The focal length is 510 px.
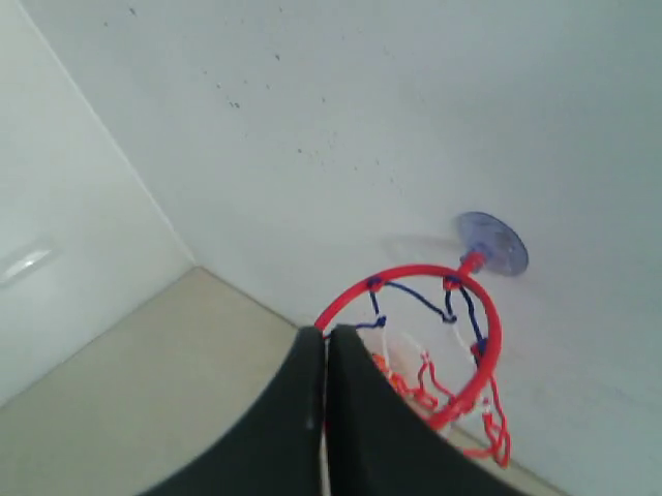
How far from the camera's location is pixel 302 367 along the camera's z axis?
9.4cm

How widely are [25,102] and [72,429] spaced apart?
47.3 cm

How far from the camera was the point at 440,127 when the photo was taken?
0.23 meters

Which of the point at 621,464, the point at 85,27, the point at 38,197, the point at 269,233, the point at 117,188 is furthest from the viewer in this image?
the point at 117,188

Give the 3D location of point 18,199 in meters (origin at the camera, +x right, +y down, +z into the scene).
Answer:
(-0.470, -0.040, 0.778)

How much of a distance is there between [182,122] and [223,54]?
17.1cm

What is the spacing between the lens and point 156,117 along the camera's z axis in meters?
0.56

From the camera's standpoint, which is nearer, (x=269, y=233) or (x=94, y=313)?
(x=269, y=233)

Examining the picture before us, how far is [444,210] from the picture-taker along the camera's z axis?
269mm

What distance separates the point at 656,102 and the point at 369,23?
0.12m

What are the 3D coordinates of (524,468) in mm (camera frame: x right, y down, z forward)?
(148, 184, 390)

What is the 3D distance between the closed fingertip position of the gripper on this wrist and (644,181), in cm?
13.0

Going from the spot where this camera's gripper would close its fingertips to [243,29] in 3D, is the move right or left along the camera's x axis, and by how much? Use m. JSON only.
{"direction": "left", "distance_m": 0.052}

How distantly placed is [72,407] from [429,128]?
0.71 metres

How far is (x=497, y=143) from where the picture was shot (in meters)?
0.21

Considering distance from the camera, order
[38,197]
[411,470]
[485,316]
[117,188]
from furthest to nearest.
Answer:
1. [117,188]
2. [38,197]
3. [485,316]
4. [411,470]

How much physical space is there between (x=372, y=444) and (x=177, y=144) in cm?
53.6

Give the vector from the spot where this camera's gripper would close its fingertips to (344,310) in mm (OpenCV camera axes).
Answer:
(15, 46, 352)

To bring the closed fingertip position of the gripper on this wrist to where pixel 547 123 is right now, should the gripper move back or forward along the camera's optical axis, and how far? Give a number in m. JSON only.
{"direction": "forward", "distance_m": 0.070}

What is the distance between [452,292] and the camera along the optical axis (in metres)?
0.26

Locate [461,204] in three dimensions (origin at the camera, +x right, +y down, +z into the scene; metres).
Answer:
(0.066, -0.011, 0.256)

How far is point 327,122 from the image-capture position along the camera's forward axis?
304 millimetres

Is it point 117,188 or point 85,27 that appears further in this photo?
point 117,188

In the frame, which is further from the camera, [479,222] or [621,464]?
[621,464]

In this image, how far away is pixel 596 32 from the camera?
158mm

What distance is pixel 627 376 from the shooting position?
0.785 ft

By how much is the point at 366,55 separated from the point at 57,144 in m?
0.71
